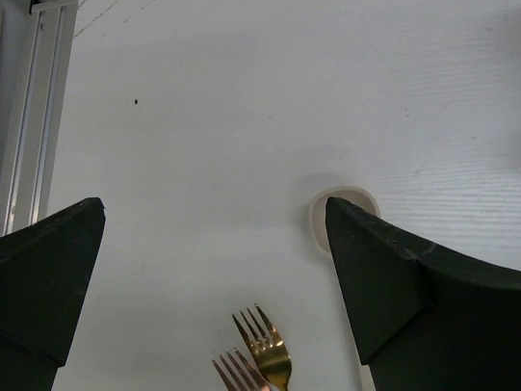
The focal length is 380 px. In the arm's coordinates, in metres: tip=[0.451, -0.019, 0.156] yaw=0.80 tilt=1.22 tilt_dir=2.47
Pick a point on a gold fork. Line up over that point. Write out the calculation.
Gold fork: pixel (267, 348)
Going straight down, the gripper lands at: (271, 243)
Offset right in the picture ≈ -0.006 m
Offset up in the picture ≈ -0.070 m
Picture right, in the arm's axes = (cos(yaw), sin(yaw)) = (cos(0.80), sin(0.80)) = (0.697, 0.717)
Picture up, in the arm's axes = (-sin(yaw), cos(yaw)) = (-0.717, 0.697)
Move = offset right · picture right + offset up · picture up = -0.006 · (0.697, 0.717) + (-0.070) · (-0.717, 0.697) = (0.046, -0.053) m
Goal = tip + move = (0.451, -0.019) + (0.046, -0.053) = (0.497, -0.072) m
Distance to move = √(0.046² + (-0.053)²) = 0.070 m
Lined up already (within 0.02 m)? 0.070 ≥ 0.02, so no
